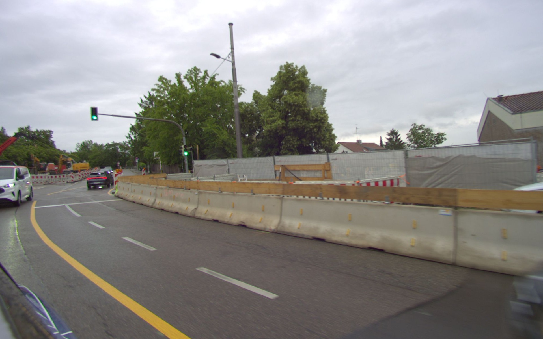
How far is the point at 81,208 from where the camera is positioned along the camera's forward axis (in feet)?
36.8

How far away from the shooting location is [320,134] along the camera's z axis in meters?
16.3

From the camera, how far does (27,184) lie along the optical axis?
606 inches

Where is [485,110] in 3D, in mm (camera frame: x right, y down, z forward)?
(16523, -4264, 21386)

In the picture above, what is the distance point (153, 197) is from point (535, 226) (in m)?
11.6

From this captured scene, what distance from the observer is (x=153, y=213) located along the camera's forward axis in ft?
38.4

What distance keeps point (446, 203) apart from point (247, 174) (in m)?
12.8

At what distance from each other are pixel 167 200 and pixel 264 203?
17.0ft

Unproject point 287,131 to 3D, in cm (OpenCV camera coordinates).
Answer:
(120, -216, 1696)

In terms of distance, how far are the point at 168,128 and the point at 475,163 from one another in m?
25.8

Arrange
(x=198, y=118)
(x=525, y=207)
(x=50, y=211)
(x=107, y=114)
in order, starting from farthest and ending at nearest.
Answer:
(x=198, y=118) → (x=107, y=114) → (x=50, y=211) → (x=525, y=207)

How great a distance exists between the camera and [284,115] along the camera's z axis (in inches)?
672

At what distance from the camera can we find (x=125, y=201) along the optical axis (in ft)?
43.6

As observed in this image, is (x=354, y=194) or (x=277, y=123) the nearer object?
(x=354, y=194)

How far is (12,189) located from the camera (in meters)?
13.6

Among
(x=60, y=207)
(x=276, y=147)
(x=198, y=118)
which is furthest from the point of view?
(x=198, y=118)

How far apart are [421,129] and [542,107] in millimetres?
20777

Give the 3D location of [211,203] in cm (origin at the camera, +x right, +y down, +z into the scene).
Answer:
(-171, 104, 859)

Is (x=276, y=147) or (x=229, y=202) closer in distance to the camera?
(x=229, y=202)

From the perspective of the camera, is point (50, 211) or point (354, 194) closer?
point (354, 194)

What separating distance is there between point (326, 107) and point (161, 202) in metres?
10.1

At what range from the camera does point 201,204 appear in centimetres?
888

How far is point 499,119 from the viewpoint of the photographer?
59.6 ft
